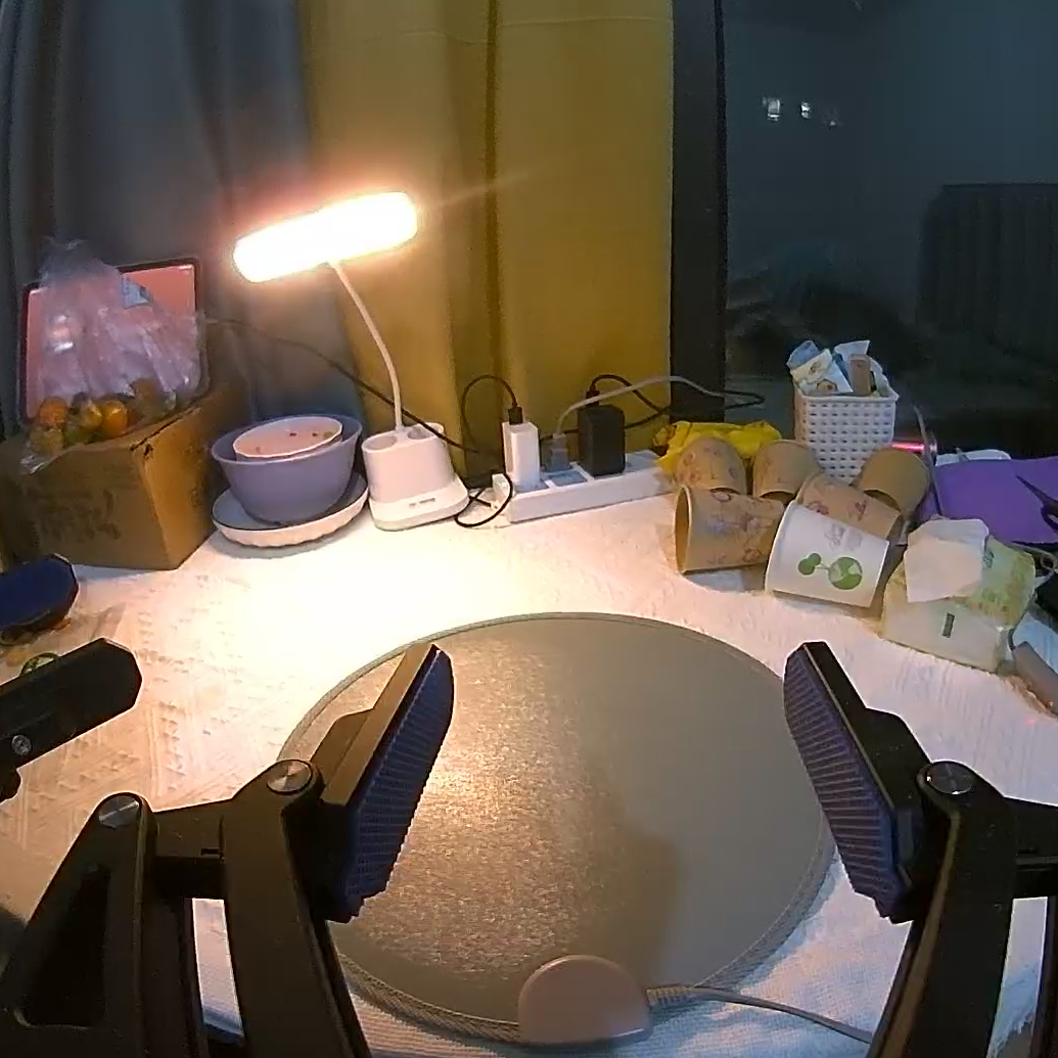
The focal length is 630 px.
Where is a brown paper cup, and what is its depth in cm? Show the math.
Location: (720, 530)
Opposite edges: (722, 568), (732, 493)
Apparent size = sqrt((732 - 722)^2 + (568 - 493)^2) = 76 px
Real size ≈ 6.0 cm
Distance = focal length * real size / apparent size = 630 * 6.0 / 76 = 49.7 cm
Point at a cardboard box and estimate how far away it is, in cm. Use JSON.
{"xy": [129, 502], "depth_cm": 45.8}
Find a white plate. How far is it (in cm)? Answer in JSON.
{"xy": [237, 524], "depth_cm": 54.9}
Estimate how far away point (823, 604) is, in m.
0.456
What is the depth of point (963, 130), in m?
0.695
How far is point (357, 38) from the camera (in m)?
0.446
